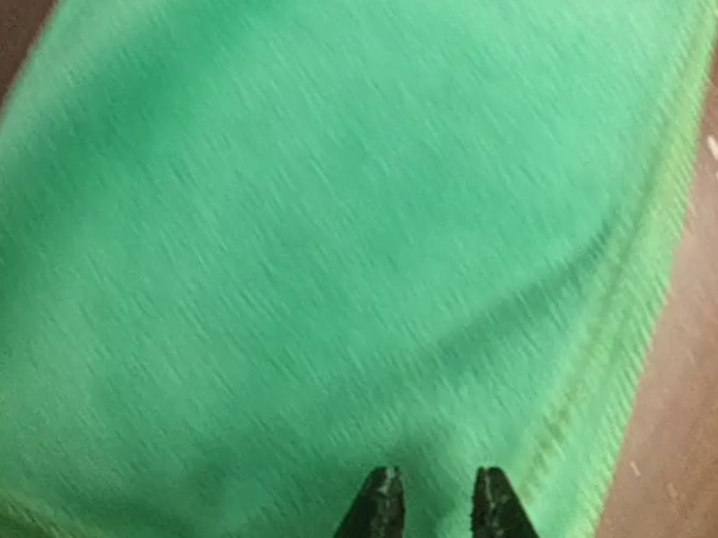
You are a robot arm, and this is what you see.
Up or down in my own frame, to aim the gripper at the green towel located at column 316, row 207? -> It's up.
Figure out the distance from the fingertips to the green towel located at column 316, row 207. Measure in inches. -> The green towel is 2.4in away.
